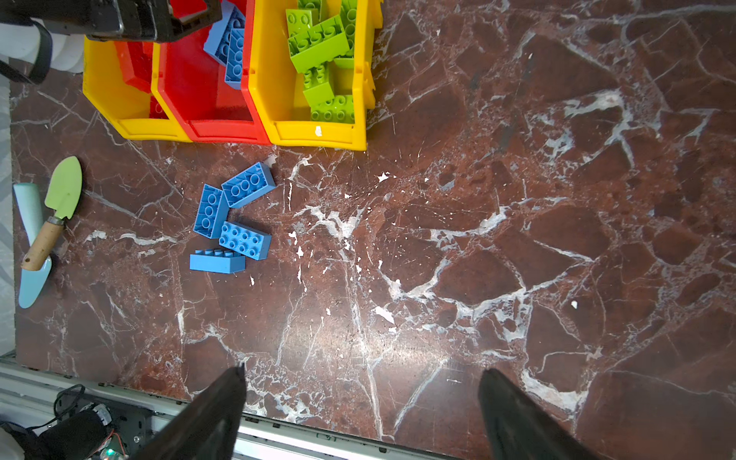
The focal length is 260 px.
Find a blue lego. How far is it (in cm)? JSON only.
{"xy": [251, 184], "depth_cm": 34.2}
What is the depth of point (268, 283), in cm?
35.9
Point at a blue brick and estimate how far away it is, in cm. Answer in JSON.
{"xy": [216, 261], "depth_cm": 34.1}
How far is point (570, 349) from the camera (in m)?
0.28
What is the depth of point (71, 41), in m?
0.39
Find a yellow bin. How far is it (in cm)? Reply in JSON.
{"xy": [274, 82], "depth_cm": 29.6}
